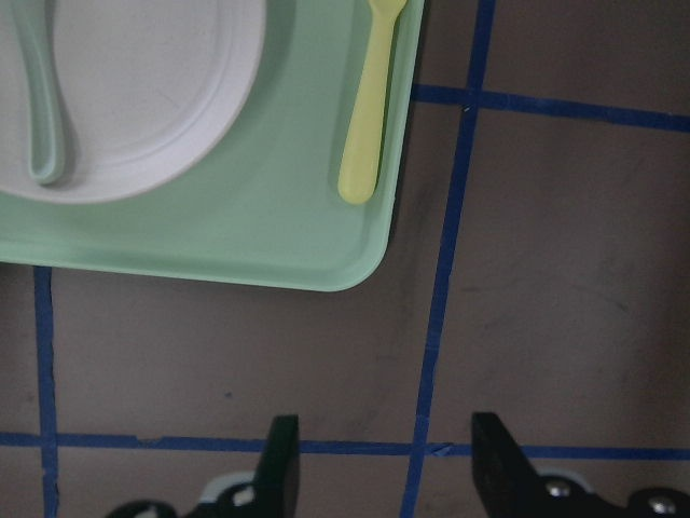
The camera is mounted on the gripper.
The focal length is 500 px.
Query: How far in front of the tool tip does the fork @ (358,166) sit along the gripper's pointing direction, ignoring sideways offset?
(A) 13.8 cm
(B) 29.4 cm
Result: A
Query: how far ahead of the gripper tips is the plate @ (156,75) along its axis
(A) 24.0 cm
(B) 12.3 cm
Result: B
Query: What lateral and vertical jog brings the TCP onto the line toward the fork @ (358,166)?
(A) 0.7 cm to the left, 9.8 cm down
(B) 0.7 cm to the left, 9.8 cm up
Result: B
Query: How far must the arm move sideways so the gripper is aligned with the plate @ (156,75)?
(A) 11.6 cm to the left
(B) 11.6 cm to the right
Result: A
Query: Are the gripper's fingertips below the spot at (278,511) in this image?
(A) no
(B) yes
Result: A
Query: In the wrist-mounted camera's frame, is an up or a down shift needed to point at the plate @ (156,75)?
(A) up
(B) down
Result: A
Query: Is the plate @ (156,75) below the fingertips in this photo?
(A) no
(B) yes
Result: A
